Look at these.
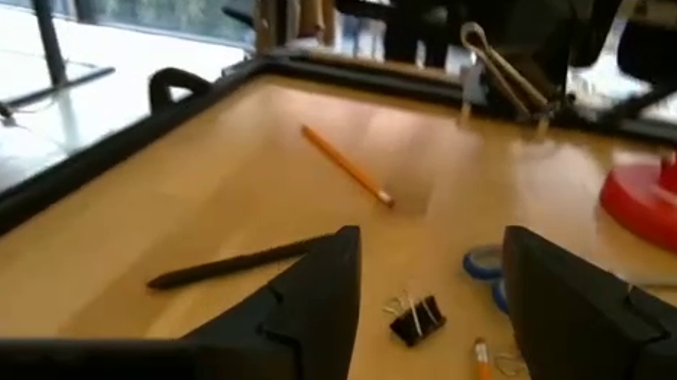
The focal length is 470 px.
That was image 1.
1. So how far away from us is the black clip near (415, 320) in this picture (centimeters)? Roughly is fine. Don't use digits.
Thirty centimetres.
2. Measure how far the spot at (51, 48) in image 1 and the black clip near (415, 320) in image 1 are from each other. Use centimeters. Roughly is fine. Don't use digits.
Three hundred sixteen centimetres.
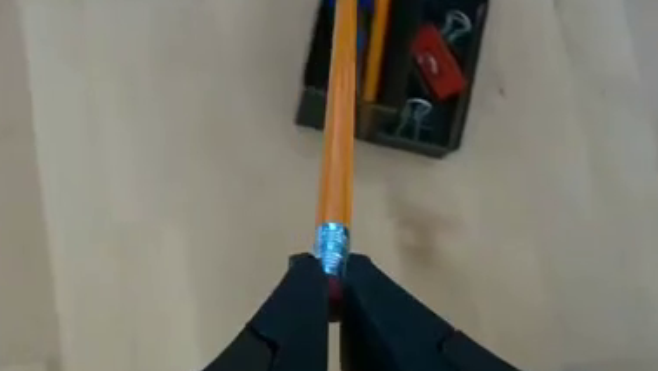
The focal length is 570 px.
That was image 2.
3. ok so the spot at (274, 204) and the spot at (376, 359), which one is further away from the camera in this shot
The spot at (274, 204).
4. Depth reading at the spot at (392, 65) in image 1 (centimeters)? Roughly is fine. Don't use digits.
Seventy-eight centimetres.
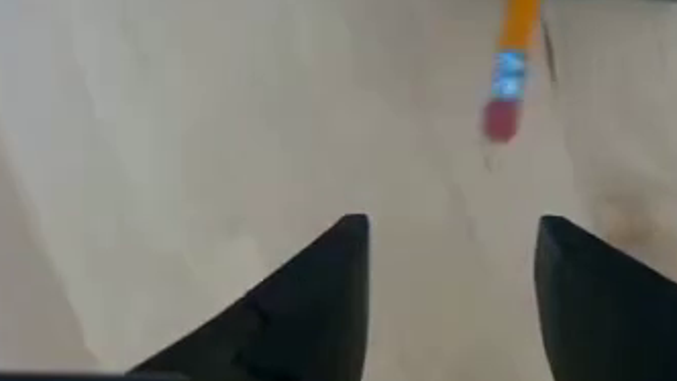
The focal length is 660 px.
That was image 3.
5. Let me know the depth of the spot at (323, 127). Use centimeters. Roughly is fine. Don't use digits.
Twenty-eight centimetres.
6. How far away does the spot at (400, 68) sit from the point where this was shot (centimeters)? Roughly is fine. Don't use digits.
Twenty-seven centimetres.
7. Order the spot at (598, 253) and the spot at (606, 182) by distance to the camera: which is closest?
The spot at (598, 253).
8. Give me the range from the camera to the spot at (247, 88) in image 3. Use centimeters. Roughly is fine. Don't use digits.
Twenty-eight centimetres.
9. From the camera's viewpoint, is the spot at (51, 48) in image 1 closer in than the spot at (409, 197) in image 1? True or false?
False.
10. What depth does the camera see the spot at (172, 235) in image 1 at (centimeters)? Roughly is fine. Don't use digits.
Thirty-seven centimetres.
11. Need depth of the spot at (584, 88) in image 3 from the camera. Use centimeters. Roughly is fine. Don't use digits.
Twenty-seven centimetres.
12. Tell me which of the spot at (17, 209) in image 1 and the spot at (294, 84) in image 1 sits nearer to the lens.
The spot at (17, 209) in image 1.
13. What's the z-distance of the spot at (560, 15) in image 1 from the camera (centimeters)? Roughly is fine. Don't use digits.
Fifteen centimetres.
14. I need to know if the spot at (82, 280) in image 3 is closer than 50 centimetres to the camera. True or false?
True.
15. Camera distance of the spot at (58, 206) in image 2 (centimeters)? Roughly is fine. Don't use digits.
Thirty-eight centimetres.
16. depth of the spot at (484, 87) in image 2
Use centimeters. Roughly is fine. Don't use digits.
Forty-two centimetres.
